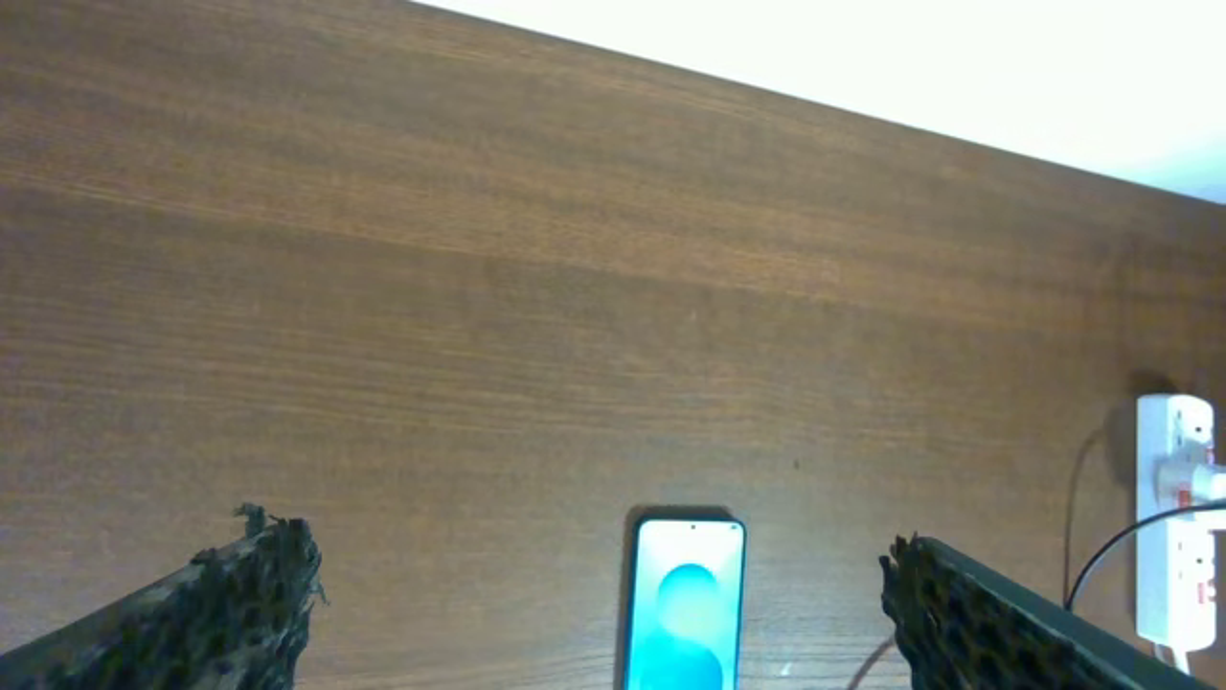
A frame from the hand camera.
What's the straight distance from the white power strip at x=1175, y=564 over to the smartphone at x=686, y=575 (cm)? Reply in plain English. I'd say 43.1 cm.
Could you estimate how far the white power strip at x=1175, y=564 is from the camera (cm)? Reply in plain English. It's 50.6 cm away.
